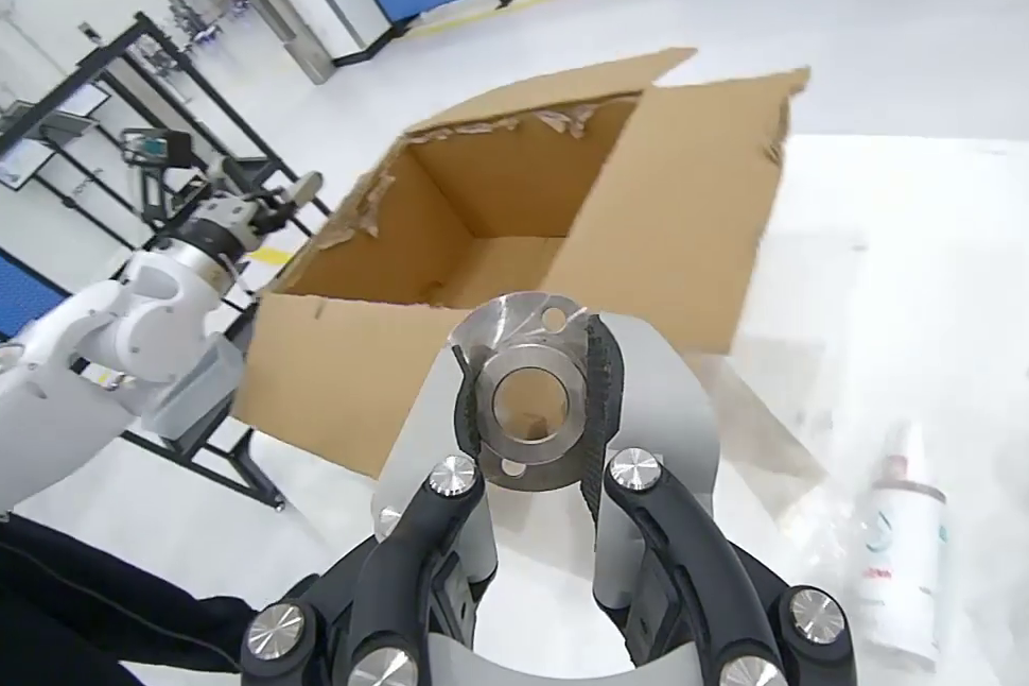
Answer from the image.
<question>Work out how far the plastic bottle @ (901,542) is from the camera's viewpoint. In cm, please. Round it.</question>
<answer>27cm.</answer>
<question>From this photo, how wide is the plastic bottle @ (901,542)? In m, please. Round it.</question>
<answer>My estimate is 0.04m.</answer>
